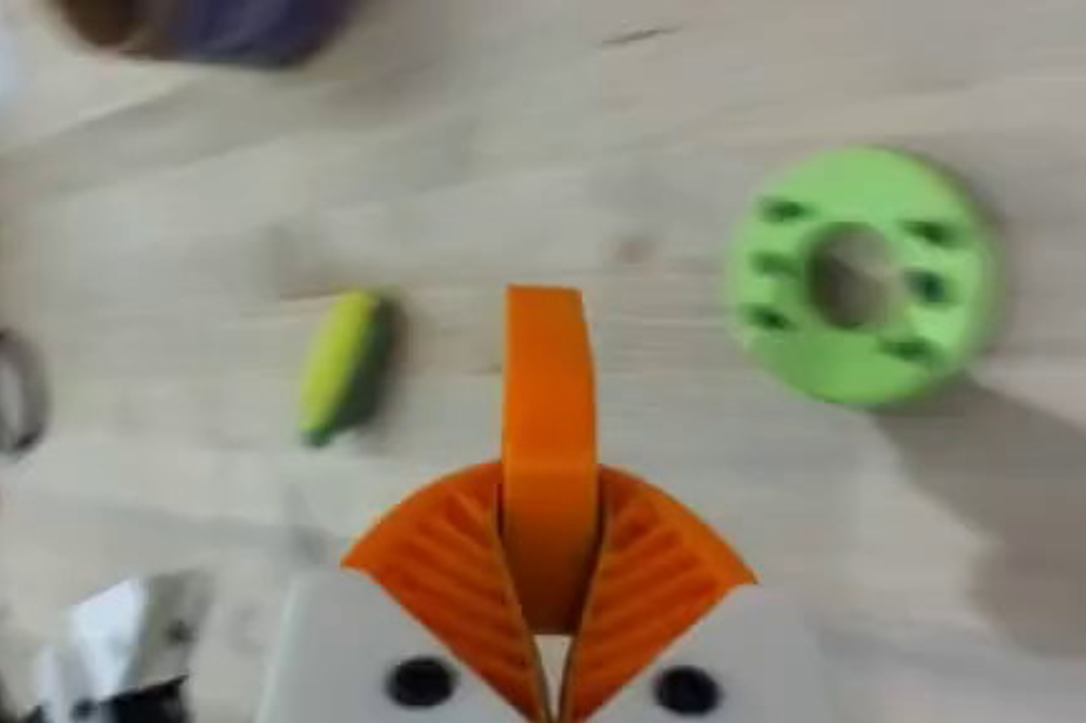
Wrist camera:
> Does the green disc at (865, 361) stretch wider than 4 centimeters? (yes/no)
yes
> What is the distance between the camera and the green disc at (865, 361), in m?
The camera is separated from the green disc at (865, 361) by 0.323 meters.
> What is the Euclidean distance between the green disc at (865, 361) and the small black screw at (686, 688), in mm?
The small black screw at (686, 688) lies at a distance from the green disc at (865, 361) of about 234 millimeters.
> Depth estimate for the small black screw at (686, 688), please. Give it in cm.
The camera is separated from the small black screw at (686, 688) by 11.8 centimeters.
